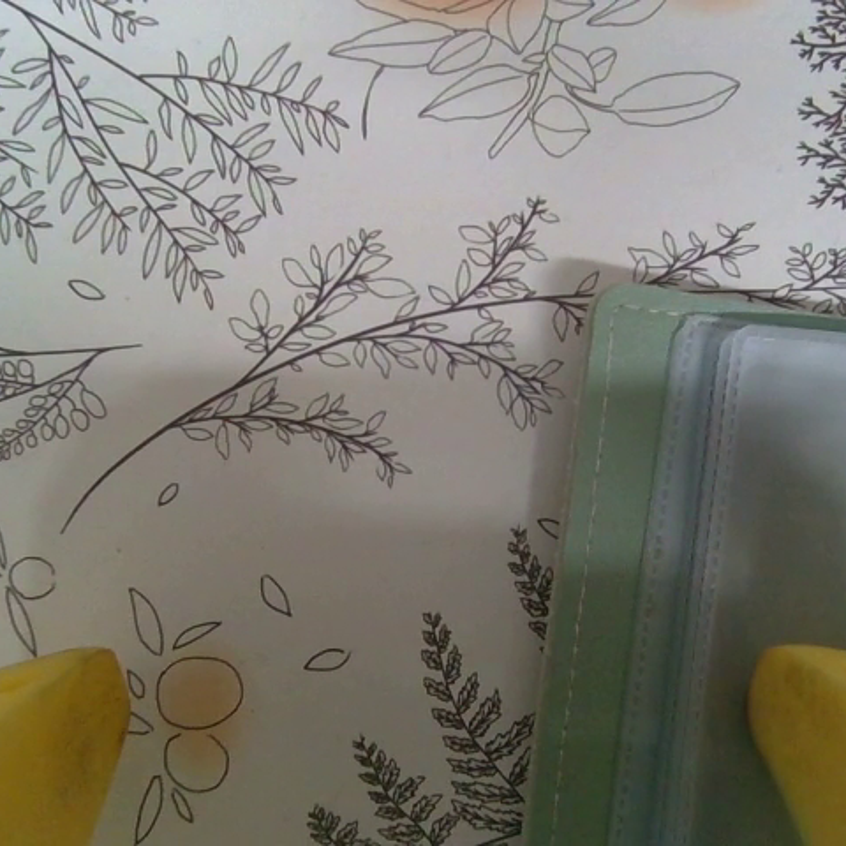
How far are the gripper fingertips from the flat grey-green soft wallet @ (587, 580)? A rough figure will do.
approx 0.02 metres
